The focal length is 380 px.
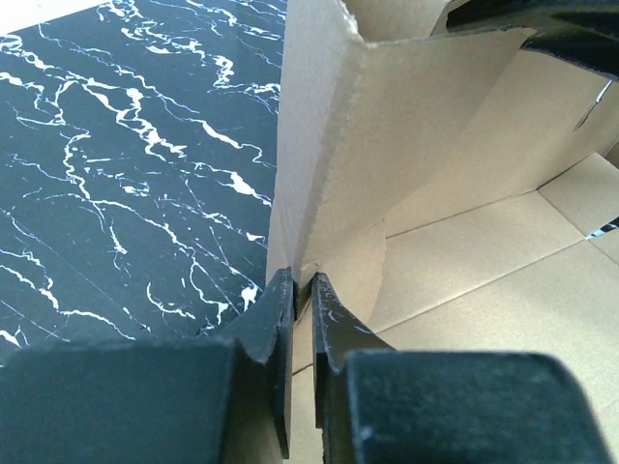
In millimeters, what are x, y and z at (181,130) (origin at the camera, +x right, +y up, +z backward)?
(-116, 95, -336)

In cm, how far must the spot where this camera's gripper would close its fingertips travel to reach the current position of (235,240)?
13.1

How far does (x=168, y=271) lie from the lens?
9.74 inches

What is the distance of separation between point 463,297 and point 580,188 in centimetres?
15.3

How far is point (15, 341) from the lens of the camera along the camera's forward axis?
20.9 centimetres

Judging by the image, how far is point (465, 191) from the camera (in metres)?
0.26

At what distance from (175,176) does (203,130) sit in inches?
2.44

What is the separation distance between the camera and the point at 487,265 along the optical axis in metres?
0.27

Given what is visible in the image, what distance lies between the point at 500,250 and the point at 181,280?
0.23 metres

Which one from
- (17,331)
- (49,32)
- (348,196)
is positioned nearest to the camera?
(348,196)

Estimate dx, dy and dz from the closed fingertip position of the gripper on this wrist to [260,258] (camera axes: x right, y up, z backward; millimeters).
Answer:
(-33, 3, -112)

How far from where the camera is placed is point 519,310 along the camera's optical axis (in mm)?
253

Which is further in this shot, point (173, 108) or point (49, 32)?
point (49, 32)

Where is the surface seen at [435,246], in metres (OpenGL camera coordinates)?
(0.091, -0.008, -0.273)

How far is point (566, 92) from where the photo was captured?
19.3 cm

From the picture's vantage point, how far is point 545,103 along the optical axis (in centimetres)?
19.3

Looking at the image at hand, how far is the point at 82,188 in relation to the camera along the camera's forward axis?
11.14 inches

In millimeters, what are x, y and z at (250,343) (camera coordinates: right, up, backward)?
(-13, -23, -79)

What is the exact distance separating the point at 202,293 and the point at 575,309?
0.831 ft

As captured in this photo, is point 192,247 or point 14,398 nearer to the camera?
point 14,398

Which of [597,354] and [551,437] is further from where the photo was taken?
[597,354]

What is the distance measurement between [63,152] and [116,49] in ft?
0.56

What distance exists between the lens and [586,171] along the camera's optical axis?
12.11 inches

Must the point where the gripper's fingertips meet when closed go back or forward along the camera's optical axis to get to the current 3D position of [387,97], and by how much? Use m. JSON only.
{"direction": "back", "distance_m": 0.068}

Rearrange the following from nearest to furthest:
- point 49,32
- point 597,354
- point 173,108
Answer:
point 597,354 < point 173,108 < point 49,32

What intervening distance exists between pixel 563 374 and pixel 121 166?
1.072 ft

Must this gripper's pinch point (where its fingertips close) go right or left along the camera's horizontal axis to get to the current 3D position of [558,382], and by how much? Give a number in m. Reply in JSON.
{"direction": "right", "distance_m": 0.023}
